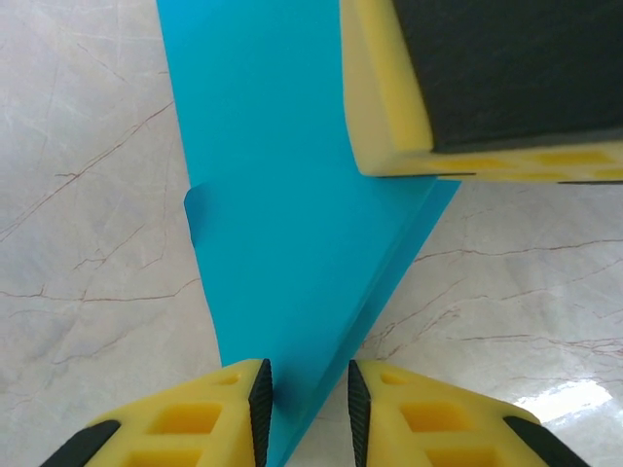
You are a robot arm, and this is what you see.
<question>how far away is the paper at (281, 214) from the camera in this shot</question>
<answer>0.102 m</answer>
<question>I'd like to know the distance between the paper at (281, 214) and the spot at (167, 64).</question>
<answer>0.065 m</answer>
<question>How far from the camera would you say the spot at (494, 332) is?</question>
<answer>0.103 m</answer>
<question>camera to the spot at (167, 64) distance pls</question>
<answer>0.121 m</answer>
